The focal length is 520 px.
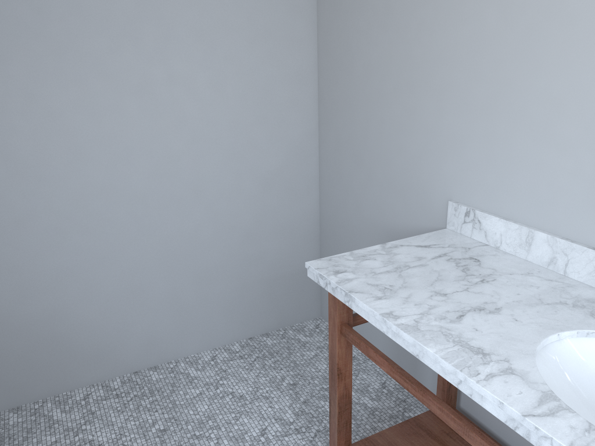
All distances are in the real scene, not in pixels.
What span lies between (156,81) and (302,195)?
96cm

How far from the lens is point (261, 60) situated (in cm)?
248

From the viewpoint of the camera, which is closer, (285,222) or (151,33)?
(151,33)

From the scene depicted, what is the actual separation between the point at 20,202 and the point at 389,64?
1641mm

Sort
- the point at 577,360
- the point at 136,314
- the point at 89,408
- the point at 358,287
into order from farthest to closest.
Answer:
1. the point at 136,314
2. the point at 89,408
3. the point at 358,287
4. the point at 577,360

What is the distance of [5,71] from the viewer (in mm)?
2005

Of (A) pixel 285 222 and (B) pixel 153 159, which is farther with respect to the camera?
(A) pixel 285 222

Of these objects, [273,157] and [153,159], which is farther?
[273,157]

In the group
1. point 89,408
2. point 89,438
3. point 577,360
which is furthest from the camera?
point 89,408

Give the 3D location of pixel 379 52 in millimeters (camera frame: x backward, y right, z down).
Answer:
(-2170, 346, -718)

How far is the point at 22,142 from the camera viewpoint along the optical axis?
6.89ft

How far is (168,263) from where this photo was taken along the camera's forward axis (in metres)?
2.55

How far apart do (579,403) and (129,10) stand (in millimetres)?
2110

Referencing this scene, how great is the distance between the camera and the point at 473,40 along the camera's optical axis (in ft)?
5.66

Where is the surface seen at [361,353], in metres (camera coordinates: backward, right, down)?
(-2.73, 0.34, 0.69)

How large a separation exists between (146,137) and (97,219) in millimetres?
434

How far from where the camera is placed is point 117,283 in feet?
8.05

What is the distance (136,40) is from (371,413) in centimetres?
191

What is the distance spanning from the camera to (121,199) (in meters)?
2.35

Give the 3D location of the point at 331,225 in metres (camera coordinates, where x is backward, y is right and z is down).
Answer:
(-2.79, 0.18, 0.01)

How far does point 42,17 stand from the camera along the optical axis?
6.61 feet

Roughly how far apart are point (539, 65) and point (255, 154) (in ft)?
4.69

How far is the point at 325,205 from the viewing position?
111 inches
